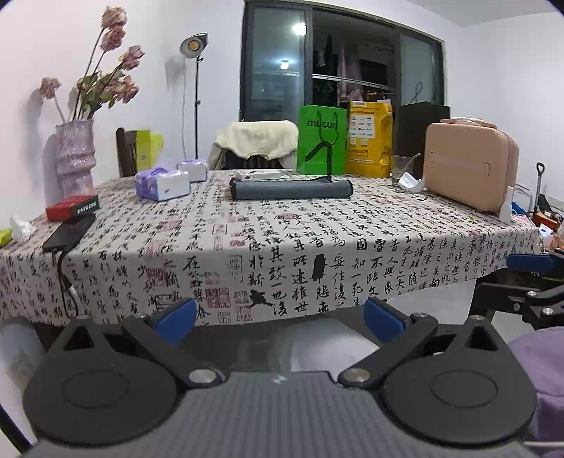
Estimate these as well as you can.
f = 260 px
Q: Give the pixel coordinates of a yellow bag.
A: [370, 139]
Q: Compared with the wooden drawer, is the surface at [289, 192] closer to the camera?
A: Can't see any wooden drawer
